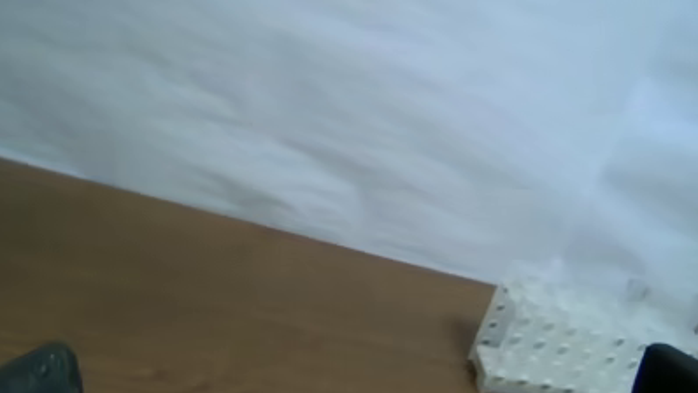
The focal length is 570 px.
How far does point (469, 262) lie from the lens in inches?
26.88

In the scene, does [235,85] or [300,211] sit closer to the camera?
[235,85]

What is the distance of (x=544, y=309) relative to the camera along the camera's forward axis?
1.540 feet

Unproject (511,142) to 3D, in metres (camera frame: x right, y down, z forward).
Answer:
(0.179, -0.059, 0.624)

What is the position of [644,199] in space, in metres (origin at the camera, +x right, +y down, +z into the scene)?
(0.340, 0.003, 0.648)

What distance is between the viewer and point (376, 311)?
1.880 feet

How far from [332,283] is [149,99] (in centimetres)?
27.9

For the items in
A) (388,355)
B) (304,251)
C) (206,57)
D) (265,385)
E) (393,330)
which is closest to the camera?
(265,385)

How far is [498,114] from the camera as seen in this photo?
61.2cm

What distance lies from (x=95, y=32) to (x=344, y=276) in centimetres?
36.7

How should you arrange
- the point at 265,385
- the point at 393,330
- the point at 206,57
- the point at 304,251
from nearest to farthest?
the point at 265,385 → the point at 393,330 → the point at 206,57 → the point at 304,251

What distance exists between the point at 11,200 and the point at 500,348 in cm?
49.1

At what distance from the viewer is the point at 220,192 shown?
0.655 metres

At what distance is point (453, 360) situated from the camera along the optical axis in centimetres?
53.4

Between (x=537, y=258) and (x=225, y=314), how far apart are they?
1.241 ft

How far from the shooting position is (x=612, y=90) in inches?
23.60

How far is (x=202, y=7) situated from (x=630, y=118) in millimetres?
470

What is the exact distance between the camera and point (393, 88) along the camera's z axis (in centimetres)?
60.3

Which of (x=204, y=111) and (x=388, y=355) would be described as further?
(x=204, y=111)

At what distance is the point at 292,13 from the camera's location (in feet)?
1.881

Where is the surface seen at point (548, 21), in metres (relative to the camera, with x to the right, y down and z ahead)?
(0.204, -0.179, 0.572)

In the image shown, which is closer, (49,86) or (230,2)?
(230,2)

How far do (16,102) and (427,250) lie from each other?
1.609 feet
